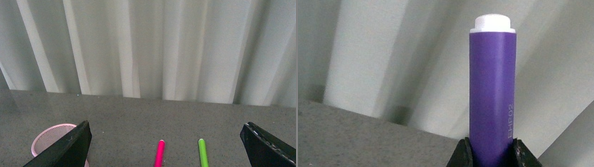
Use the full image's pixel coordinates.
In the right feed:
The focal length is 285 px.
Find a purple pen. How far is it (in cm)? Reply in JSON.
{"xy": [492, 88], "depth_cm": 8.8}
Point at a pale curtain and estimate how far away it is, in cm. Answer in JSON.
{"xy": [377, 1], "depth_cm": 31.6}
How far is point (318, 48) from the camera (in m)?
0.38
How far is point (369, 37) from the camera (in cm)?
34.5
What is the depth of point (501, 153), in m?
0.09
